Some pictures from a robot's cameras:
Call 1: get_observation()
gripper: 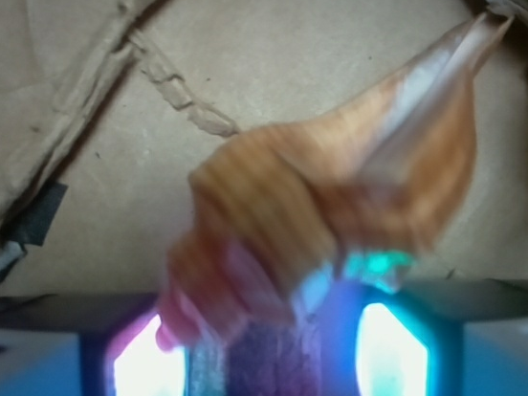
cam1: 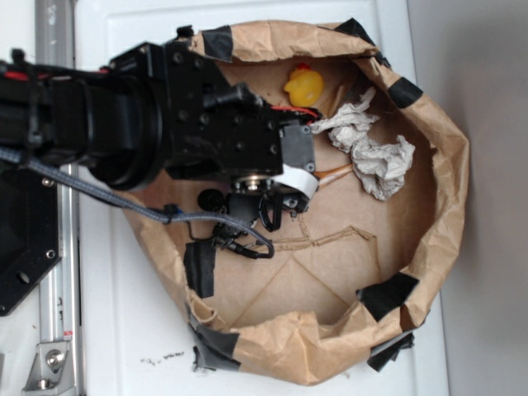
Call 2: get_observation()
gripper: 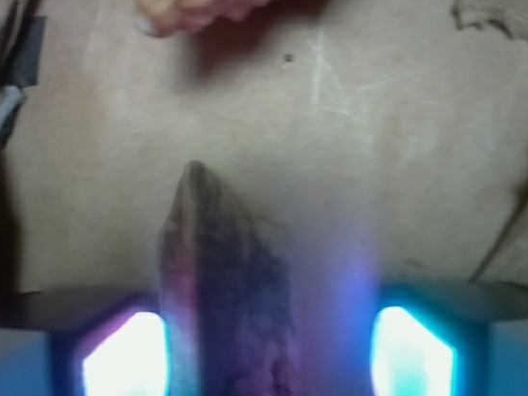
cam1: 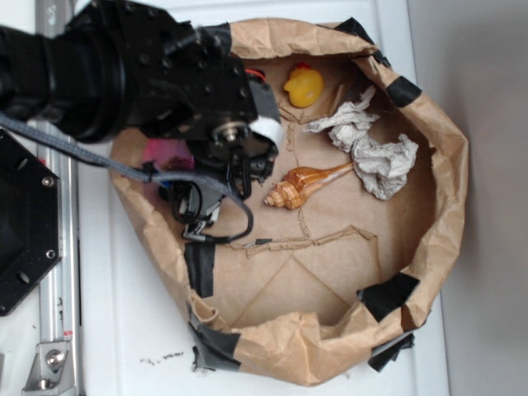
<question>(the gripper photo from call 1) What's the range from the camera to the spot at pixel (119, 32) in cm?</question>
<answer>4.7 cm</answer>
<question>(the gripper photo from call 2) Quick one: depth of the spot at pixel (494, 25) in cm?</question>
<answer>5.5 cm</answer>
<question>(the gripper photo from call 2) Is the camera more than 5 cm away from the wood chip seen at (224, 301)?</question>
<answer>yes</answer>
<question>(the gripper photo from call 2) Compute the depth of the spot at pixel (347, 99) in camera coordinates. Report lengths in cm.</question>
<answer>5.8 cm</answer>
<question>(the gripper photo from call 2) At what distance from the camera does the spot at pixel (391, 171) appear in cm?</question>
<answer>5.9 cm</answer>
